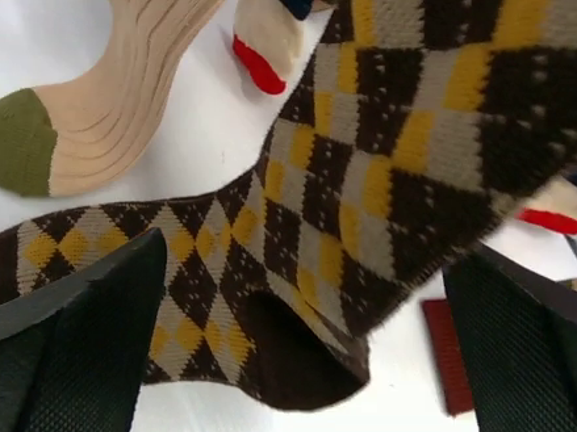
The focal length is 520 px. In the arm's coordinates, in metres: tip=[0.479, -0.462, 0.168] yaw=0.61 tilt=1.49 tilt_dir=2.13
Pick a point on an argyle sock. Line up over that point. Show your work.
Argyle sock: pixel (511, 20)
Going straight down, the gripper lands at: (303, 247)
Offset right in the image ≈ -0.006 m, after correcting for the viewing angle (in raw pixels, the point is right of the landing spot)
Offset up in the image ≈ 0.000 m
Image right, in the arm's axes = (cos(yaw), sin(yaw)) = (cos(0.61), sin(0.61)) = (0.820, 0.573)
Image up, in the arm's axes = (-sin(yaw), cos(yaw)) = (-0.573, 0.820)
Move = offset right × image right + offset up × image up = -0.006 × (0.820, 0.573) + 0.000 × (-0.573, 0.820) = (-0.005, -0.003) m
Goal = tip + move = (0.479, -0.462) + (-0.005, -0.003) = (0.474, -0.465) m
Distance to move = √((-0.005)² + (-0.003)²) = 0.006 m
Lined up to begin with (within 0.02 m)? 0.006 < 0.02, so yes
